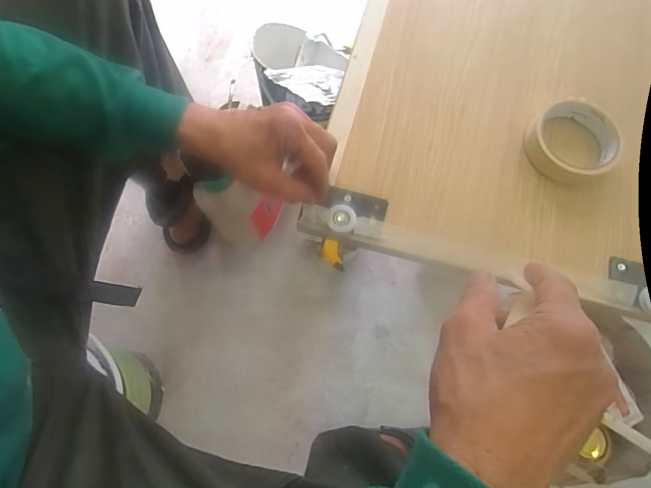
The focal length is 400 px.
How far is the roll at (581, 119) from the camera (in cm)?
43.1
